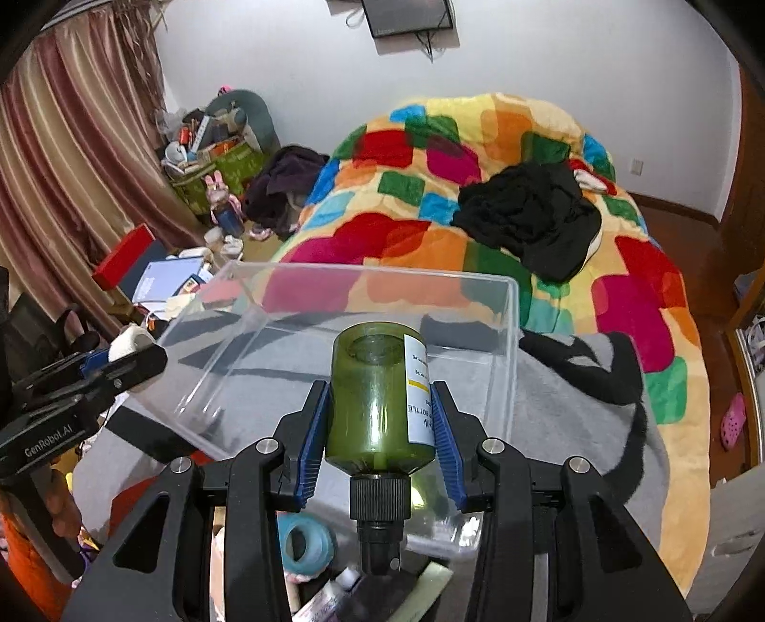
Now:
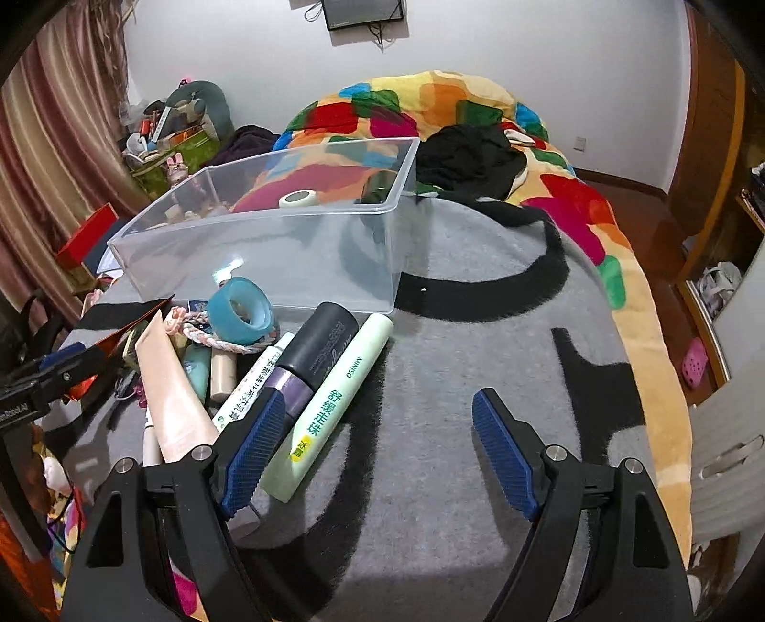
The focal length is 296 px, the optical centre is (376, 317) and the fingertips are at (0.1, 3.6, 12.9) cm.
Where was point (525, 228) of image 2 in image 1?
[613, 407]
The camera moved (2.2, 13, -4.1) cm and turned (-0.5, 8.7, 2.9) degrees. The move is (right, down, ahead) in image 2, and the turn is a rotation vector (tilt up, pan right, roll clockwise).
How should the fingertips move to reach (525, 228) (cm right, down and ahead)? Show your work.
Match in image 1: (613, 407)
Lens distortion: too large to triangulate
Depth by eye ≈ 21.9 cm
Right of the camera ≈ 12.6 cm
Down from the camera ≈ -7.5 cm
From the fingertips = (right, down, depth) − fingertips = (12.6, -7.5, 21.9) − (0.1, 3.6, 12.9) = (12.5, -11.1, 9.0) cm
Between the fingers? no
